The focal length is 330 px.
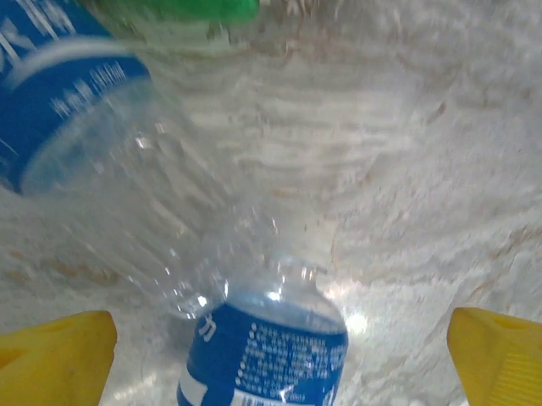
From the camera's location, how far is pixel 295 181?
0.187 meters

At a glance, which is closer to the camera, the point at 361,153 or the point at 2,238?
the point at 2,238

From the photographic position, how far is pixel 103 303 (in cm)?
14.8

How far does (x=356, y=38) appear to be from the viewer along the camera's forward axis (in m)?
0.208

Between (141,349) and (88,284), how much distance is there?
1.51 inches

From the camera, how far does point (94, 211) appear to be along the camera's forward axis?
149 mm

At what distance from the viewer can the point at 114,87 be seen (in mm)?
101

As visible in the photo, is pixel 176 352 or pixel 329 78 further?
pixel 329 78

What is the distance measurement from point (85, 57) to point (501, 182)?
0.278 m

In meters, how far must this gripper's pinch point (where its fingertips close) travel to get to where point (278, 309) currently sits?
0.030

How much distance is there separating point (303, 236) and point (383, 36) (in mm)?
157

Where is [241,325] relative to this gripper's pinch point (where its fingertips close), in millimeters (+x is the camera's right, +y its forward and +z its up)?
(-13, 25, -8)

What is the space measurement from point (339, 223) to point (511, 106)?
0.185 metres

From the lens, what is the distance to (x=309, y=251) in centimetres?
13.9

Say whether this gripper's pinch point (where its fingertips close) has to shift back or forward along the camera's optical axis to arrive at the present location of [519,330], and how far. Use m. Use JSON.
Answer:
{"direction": "back", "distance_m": 0.019}

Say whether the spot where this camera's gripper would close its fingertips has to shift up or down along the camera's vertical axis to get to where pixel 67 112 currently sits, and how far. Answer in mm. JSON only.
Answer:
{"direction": "up", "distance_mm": 61}

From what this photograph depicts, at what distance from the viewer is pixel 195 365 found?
0.409 ft

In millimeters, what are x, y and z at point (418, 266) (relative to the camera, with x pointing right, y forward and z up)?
(94, 217, -41)

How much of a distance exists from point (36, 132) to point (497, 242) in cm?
28.4

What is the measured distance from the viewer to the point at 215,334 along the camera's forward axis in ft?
0.402

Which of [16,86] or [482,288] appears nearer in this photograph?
[16,86]

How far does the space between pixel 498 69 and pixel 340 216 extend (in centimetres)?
18.6

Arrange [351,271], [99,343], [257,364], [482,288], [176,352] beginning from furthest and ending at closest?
[482,288] > [351,271] > [176,352] > [257,364] > [99,343]

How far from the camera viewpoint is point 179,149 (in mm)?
164

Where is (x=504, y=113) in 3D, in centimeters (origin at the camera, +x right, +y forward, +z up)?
(17.9, 25.7, 7.0)

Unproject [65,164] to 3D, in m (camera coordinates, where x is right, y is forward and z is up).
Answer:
(-0.063, 0.099, 0.012)

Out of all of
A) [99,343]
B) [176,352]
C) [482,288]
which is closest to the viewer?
[99,343]
